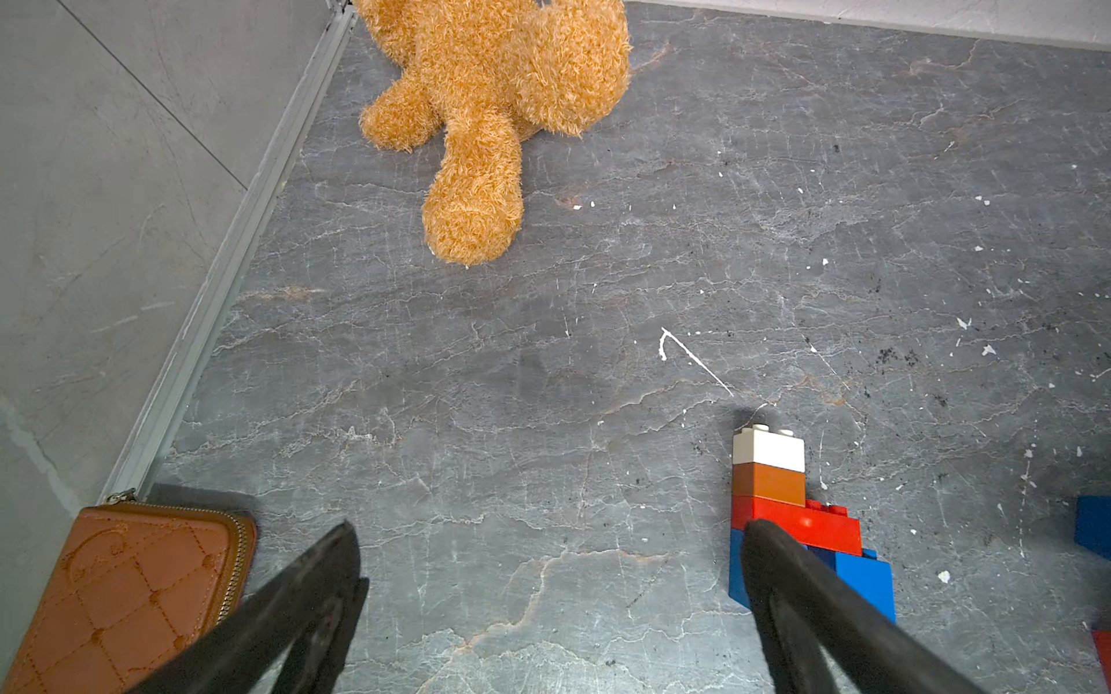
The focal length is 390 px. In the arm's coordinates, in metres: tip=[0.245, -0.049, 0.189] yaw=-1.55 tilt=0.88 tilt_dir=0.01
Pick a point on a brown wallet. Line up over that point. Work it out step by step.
Brown wallet: pixel (120, 589)
Where the gripper would land: (551, 526)
Offset right in the image ~ -0.244 m
Offset up in the image ~ -0.029 m
Image right, in the arm's axes = (cos(yaw), sin(yaw)) = (cos(-1.55), sin(-1.55)) = (0.021, -1.000)
Image up, in the arm's axes = (-sin(yaw), cos(yaw)) = (1.000, 0.021)
Move = offset right * image right + offset up * image up = -0.244 * (0.021, -1.000) + (-0.029) * (1.000, 0.021) = (-0.034, 0.243) m
Goal = tip + move = (0.245, -0.049) + (-0.034, 0.243) = (0.211, 0.194) m
Distance to move = sqrt((-0.034)**2 + 0.243**2) = 0.245 m
Already lined up (within 0.02 m)? 0.245 >= 0.02, so no
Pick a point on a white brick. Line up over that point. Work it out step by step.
White brick: pixel (768, 450)
Where the gripper would land: (551, 526)
Offset right in the image ~ 0.138 m
Offset up in the image ~ 0.041 m
Image right, in the arm's axes = (cos(yaw), sin(yaw)) = (cos(-1.55), sin(-1.55)) = (0.021, -1.000)
Image up, in the arm's axes = (-sin(yaw), cos(yaw)) = (1.000, 0.021)
Move = offset right * image right + offset up * image up = 0.138 * (0.021, -1.000) + 0.041 * (1.000, 0.021) = (0.044, -0.137) m
Goal = tip + move = (0.245, -0.049) + (0.044, -0.137) = (0.289, -0.186) m
Distance to move = sqrt(0.044**2 + (-0.137)**2) = 0.144 m
Already lined up (within 0.02 m)? 0.144 >= 0.02, so no
